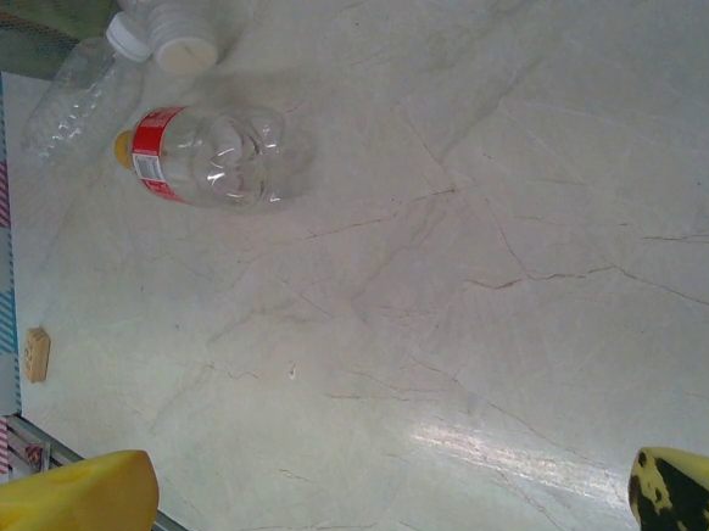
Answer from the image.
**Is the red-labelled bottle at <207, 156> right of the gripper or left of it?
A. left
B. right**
A

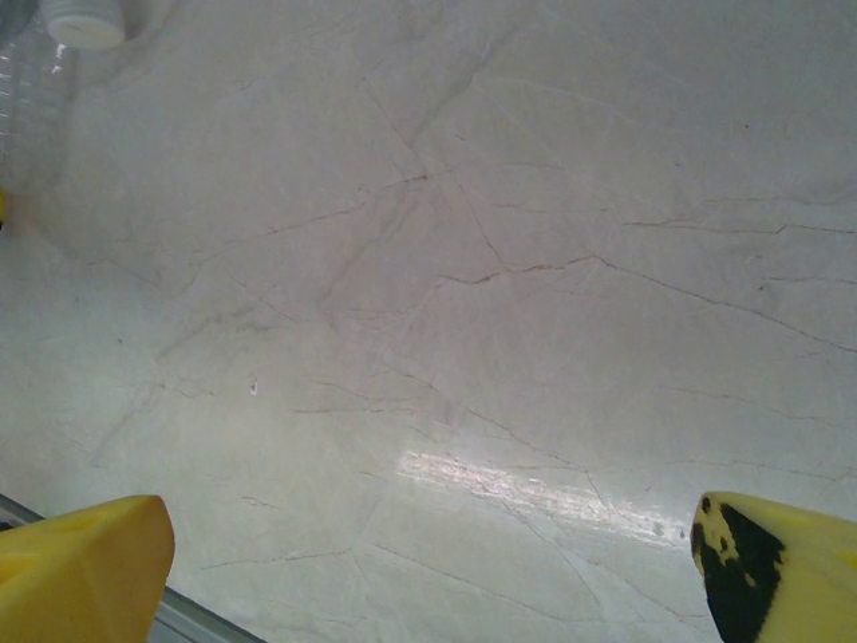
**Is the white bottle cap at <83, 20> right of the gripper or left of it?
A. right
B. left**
B

